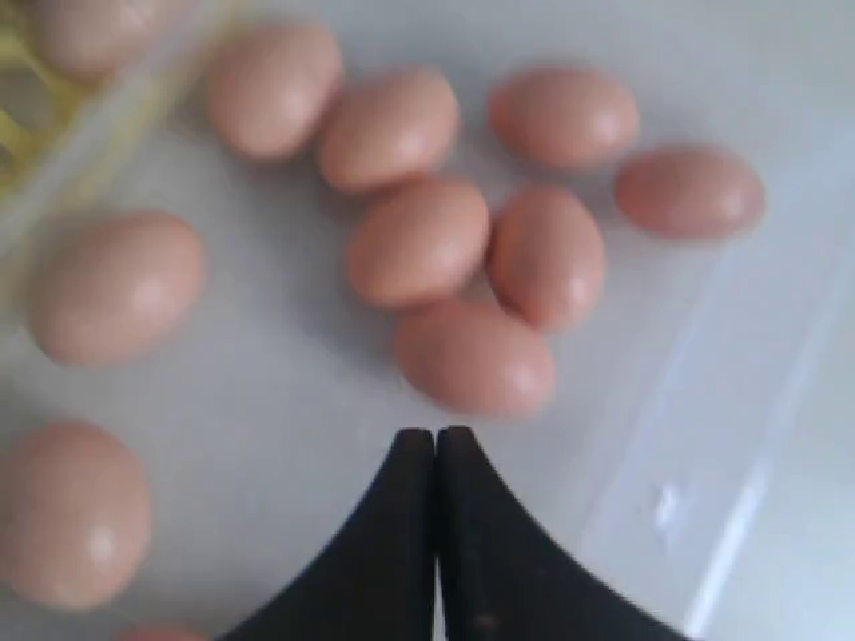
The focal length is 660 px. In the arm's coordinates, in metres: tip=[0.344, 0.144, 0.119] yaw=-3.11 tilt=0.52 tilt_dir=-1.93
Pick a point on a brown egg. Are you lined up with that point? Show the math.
Brown egg: pixel (75, 524)
Spot straight below the gripper: (347, 422)
Offset right in the picture ≈ -0.081 m
Offset up in the picture ≈ -0.024 m
Picture right, in the arm's axes = (cos(yaw), sin(yaw)) = (cos(-3.11), sin(-3.11)) = (-1.000, -0.032)
Picture up, in the arm's axes = (-sin(yaw), cos(yaw)) = (0.032, -1.000)
Move = offset right × picture right + offset up × picture up = -0.081 × (-1.000, -0.032) + (-0.024) × (0.032, -1.000) = (0.080, 0.027) m
Goal = tip + move = (0.344, 0.144) + (0.080, 0.027) = (0.424, 0.171) m
Distance to move = √(0.080² + 0.027²) = 0.084 m
Lined up (within 0.02 m)? 0.084 ≥ 0.02, so no
